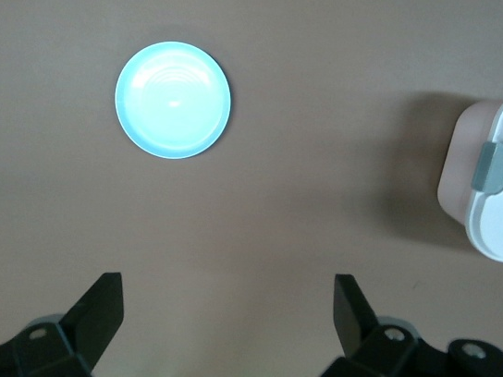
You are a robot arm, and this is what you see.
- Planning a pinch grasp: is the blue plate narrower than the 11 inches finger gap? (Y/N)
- Y.
